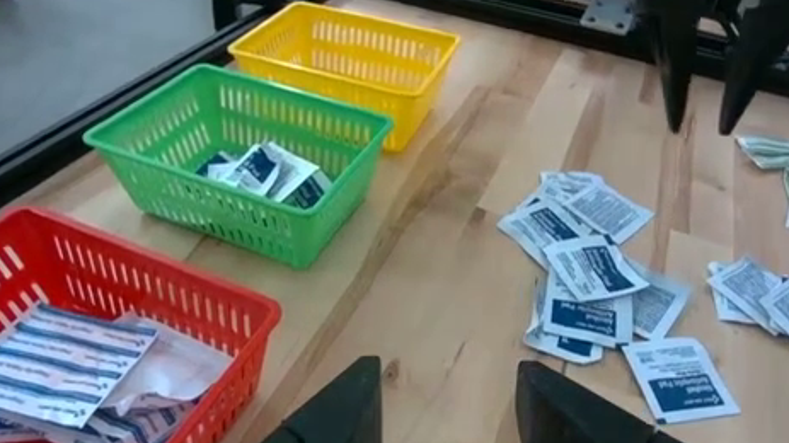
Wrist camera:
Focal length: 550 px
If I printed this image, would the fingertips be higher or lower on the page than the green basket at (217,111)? lower
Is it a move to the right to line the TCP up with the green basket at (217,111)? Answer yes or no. no
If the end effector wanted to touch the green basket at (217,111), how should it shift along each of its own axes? left: 5.8 inches, then up: 1.5 inches, then forward: 12.5 inches
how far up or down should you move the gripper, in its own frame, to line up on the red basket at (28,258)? down: 1.0 inches
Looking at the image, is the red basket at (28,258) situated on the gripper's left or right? left
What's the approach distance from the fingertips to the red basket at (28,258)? 6.5 inches
